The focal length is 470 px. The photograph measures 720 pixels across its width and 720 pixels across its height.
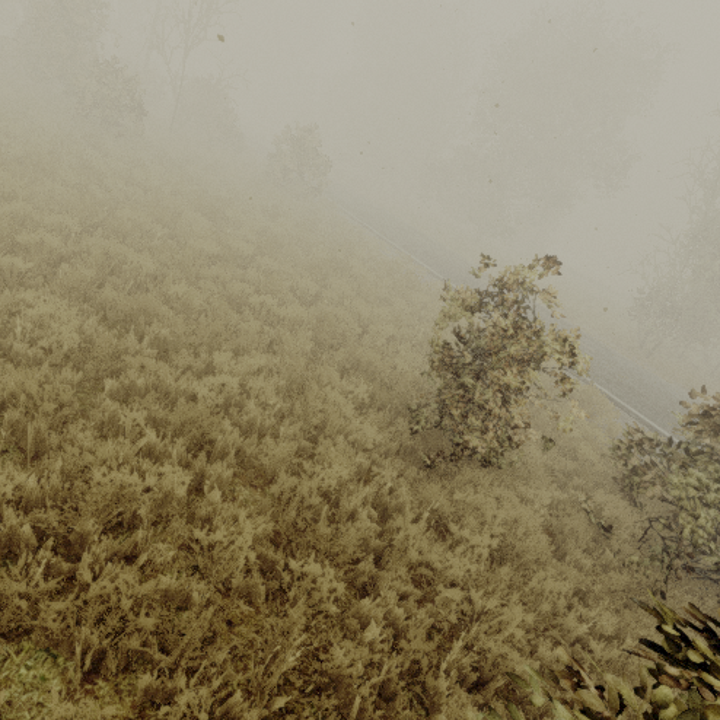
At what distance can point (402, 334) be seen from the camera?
10907 millimetres

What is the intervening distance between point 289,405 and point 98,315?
2884 mm

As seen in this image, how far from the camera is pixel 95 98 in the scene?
15.4 meters

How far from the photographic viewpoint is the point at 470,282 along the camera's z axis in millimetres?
20121

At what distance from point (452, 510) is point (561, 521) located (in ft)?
6.59

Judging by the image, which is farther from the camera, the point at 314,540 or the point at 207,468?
the point at 207,468

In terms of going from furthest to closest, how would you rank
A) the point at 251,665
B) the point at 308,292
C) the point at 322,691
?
the point at 308,292 → the point at 322,691 → the point at 251,665

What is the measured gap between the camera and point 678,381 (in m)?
21.5

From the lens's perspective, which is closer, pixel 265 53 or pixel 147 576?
pixel 147 576

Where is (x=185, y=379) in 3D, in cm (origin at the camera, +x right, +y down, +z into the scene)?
(-212, 23, 550)

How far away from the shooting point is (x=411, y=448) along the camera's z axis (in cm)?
703

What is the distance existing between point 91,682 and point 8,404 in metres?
2.52

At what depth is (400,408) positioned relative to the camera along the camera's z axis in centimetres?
788

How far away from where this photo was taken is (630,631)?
536 centimetres

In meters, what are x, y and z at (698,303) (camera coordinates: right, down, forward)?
(16.52, -2.87, 24.28)

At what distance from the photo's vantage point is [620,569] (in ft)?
21.7

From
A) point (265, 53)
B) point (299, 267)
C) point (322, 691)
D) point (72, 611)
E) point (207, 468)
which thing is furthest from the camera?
point (265, 53)

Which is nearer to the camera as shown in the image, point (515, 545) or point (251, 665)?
point (251, 665)

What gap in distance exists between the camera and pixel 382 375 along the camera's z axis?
26.5 ft

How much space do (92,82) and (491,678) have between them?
1964cm
